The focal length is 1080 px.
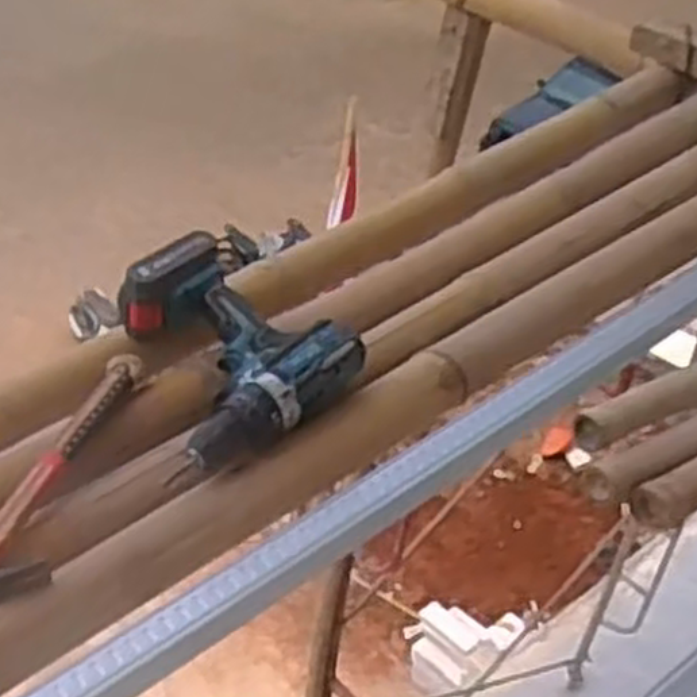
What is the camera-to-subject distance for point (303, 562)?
34.11 inches

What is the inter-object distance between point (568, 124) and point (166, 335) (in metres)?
0.677

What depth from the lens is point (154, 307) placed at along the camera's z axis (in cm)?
97.5

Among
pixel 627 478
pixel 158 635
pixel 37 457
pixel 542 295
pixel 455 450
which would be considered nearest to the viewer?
pixel 158 635

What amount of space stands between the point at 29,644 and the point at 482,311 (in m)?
0.548

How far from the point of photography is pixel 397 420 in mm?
981

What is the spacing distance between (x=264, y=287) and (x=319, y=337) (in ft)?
0.616

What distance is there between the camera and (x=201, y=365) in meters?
0.974

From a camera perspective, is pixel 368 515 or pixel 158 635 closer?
pixel 158 635

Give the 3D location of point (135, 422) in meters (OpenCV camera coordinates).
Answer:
(-0.187, 0.065, 0.930)

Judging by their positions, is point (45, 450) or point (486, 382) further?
point (486, 382)

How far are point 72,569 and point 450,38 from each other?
144.9 centimetres

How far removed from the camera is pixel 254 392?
35.32 inches

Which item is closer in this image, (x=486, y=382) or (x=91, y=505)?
(x=91, y=505)

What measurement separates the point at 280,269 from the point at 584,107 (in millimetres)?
537

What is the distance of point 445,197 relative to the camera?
4.251 feet

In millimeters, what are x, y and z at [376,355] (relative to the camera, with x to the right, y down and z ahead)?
(24, 8, 987)

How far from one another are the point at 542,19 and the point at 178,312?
3.900 feet

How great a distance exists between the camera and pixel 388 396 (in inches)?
38.90

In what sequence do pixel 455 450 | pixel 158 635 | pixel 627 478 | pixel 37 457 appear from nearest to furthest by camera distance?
pixel 158 635 → pixel 37 457 → pixel 455 450 → pixel 627 478

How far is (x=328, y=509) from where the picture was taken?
0.880 m

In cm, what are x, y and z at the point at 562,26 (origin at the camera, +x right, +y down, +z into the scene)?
(35.4, -53.9, 191.1)

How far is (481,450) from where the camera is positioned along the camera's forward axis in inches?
39.10
